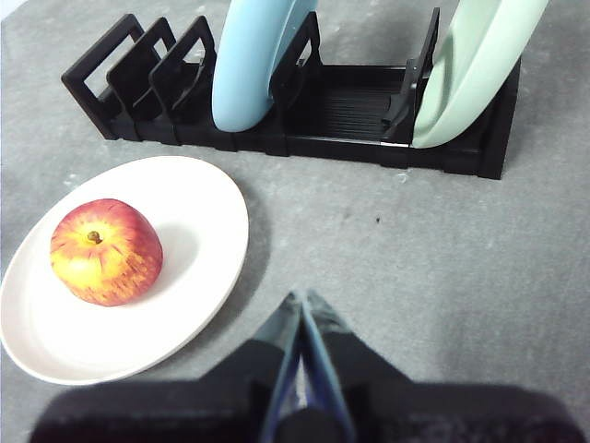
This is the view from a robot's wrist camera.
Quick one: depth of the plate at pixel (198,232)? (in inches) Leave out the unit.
13.6
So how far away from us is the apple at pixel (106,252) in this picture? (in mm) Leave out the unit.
270
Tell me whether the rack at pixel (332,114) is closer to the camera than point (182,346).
Nope.
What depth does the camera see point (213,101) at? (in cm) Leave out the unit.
29.7
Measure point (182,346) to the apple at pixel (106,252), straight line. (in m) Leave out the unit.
0.078
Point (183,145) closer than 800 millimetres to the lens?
Yep.
